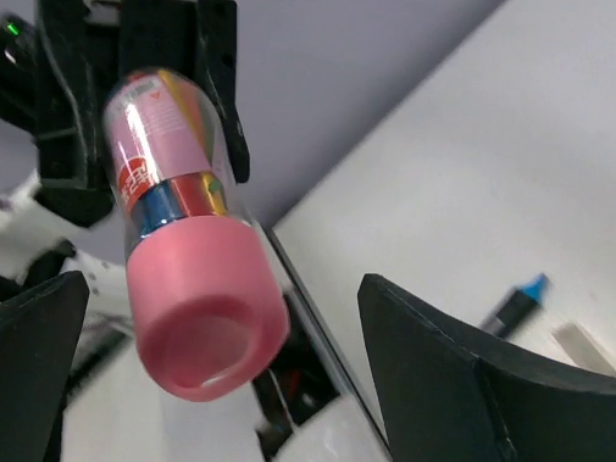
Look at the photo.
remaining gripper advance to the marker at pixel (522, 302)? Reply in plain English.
161 mm more.
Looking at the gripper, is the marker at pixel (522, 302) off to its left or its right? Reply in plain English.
Right.
